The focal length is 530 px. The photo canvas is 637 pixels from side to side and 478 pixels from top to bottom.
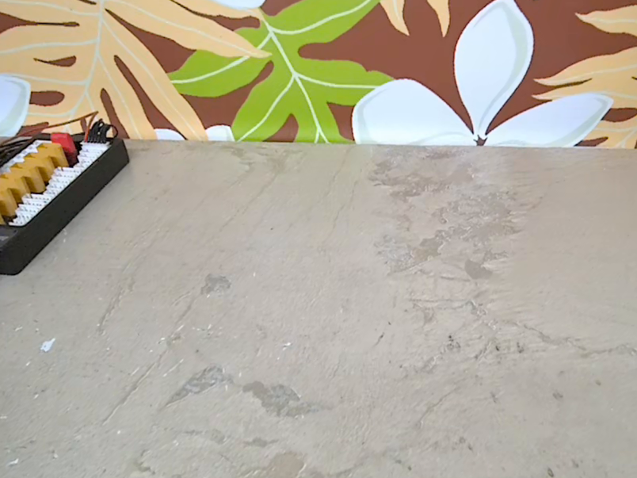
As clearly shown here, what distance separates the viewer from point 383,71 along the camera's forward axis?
465 mm

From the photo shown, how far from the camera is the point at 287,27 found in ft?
1.509

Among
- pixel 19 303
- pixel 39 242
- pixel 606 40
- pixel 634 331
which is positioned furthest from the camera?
pixel 606 40

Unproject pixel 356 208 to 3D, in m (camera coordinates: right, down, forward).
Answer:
(0.030, -0.019, 0.382)

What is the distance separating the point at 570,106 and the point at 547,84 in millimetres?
30

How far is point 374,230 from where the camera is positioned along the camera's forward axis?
359mm

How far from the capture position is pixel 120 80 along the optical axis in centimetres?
50.6

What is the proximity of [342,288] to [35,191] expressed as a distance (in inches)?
8.46

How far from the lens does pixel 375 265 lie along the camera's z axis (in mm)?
329

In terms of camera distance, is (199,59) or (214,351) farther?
(199,59)

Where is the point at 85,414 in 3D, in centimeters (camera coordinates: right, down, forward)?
(-10.2, 7.5, 25.8)

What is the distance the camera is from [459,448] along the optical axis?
0.221m

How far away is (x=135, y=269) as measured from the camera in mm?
341

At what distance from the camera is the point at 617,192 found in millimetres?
379

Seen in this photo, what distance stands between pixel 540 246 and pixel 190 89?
1.069 feet

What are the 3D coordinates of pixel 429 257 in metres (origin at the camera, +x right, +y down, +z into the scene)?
(0.072, 0.011, 0.331)

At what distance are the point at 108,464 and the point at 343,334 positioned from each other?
0.118 metres

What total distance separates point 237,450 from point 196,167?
0.255 meters

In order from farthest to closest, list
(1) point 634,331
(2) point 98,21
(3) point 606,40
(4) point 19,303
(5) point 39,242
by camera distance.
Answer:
(2) point 98,21, (3) point 606,40, (5) point 39,242, (4) point 19,303, (1) point 634,331

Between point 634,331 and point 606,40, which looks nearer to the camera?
point 634,331

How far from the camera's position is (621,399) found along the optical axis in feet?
0.759

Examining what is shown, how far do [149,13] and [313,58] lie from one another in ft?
0.429

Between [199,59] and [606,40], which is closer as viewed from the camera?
[606,40]
